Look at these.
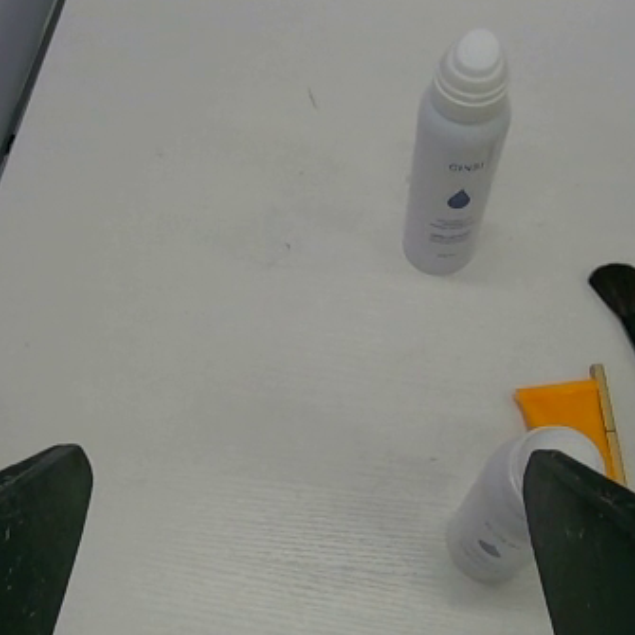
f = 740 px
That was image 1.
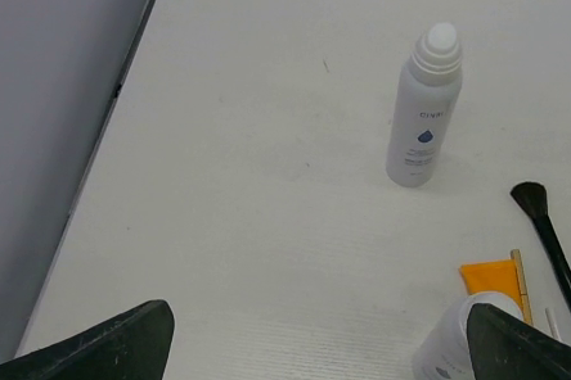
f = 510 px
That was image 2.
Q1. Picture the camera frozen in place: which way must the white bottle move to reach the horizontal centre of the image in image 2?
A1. left

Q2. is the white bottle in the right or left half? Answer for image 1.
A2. right

